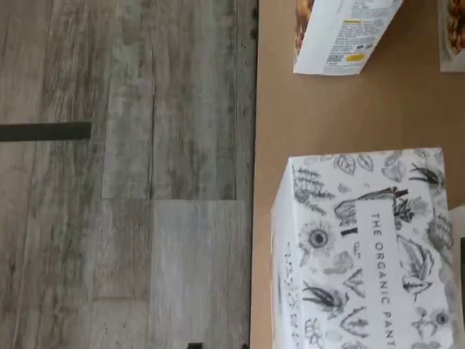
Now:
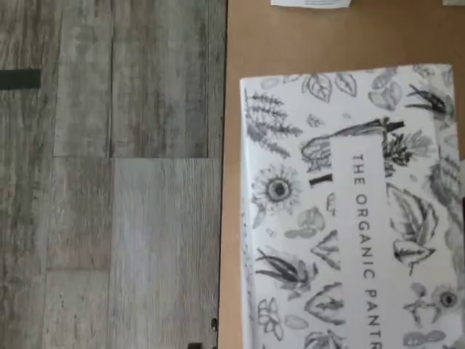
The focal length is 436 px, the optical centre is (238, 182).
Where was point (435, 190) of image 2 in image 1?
[431, 239]
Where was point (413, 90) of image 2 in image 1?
[414, 167]
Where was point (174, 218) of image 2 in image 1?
[205, 253]
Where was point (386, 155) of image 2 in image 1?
[395, 214]
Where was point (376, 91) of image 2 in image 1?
[387, 167]
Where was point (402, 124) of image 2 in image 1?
[406, 192]
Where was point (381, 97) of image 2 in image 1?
[390, 172]
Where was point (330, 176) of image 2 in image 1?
[356, 229]
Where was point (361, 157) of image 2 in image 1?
[378, 215]
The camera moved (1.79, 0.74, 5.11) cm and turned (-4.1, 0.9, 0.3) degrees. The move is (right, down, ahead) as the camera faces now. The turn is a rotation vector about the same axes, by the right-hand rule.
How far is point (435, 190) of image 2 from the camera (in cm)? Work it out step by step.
Same point in image 1: (431, 239)
Lens distortion: small
With the camera's turn undone = (431, 239) rotated by (4.1, -0.9, -0.3) degrees = (422, 206)
Shift in y = 206 - 190 = 16 px
Pixels from centre = 206 - 182 = 24 px
Depth = (focal length · move down - pixels from centre · move ahead) / shift = (436 · 0.74 - 24 · 5.11) / 16 = (322.64 - 122.64) / 16 = 200 / 16 = 12.5 cm
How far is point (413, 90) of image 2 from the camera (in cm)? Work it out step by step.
Same point in image 1: (414, 167)
Lens distortion: small
With the camera's turn undone = (414, 167) rotated by (4.1, -0.9, -0.3) degrees = (407, 135)
Shift in y = 135 - 90 = 45 px
Pixels from centre = 135 - 182 = -47 px
Depth = (focal length · move down - pixels from centre · move ahead) / shift = (436 · 0.74 - (-47) · 5.11) / 45 = (322.64 - (-240.17)) / 45 = 562.81 / 45 = 12.5 cm
